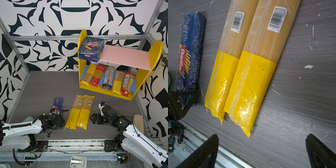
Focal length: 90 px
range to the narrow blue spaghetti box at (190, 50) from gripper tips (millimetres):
322
